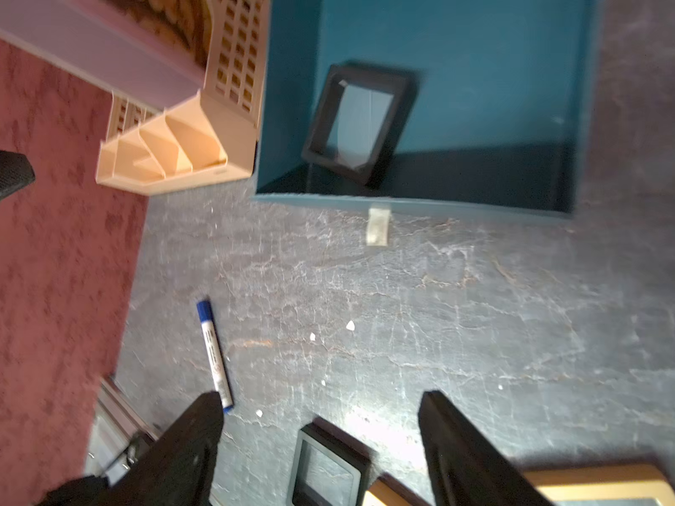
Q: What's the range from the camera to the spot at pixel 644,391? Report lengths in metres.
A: 0.182
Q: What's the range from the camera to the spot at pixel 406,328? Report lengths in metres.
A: 0.256
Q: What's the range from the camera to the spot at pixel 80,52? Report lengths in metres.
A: 0.270
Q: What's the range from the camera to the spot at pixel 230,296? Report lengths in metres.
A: 0.385
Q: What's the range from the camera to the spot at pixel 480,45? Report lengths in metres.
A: 0.182
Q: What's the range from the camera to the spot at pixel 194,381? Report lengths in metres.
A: 0.404
